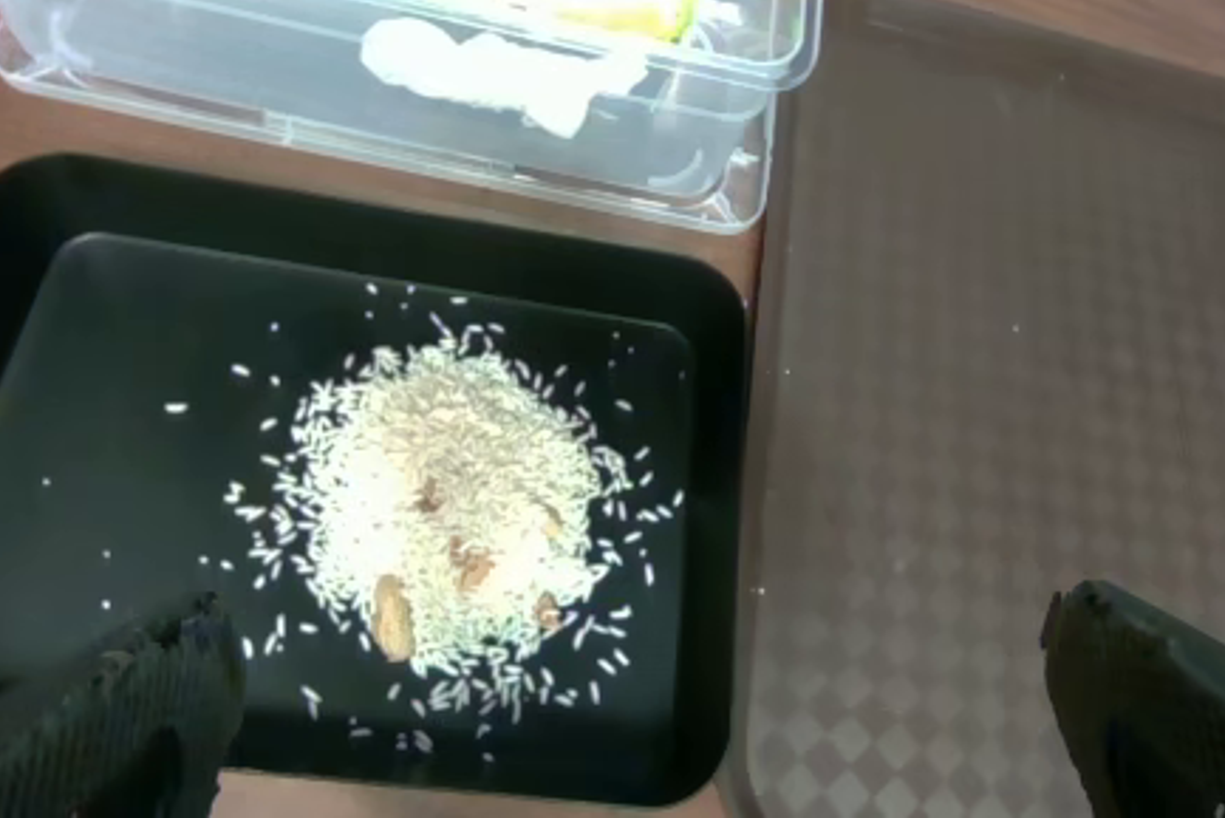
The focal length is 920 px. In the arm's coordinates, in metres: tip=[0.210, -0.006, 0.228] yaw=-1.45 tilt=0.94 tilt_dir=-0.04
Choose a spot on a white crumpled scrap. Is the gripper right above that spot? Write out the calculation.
White crumpled scrap: at (476, 69)
Going straight down, the gripper lands at: (485, 732)
Error right in the picture ≈ -0.024 m
Error up in the picture ≈ 0.219 m
Picture right, in the arm's axes = (cos(yaw), sin(yaw)) = (cos(-1.45), sin(-1.45)) = (0.121, -0.993)
Picture up, in the arm's axes = (-sin(yaw), cos(yaw)) = (0.993, 0.121)
Move = error right × picture right + error up × picture up = -0.024 × (0.121, -0.993) + 0.219 × (0.993, 0.121) = (0.215, 0.050) m
New position = tip + move = (0.210, -0.006) + (0.215, 0.050) = (0.425, 0.044) m
Length of the move = √(0.215² + 0.050²) = 0.221 m
Lined up (within 0.02 m)? 0.221 ≥ 0.02, so no
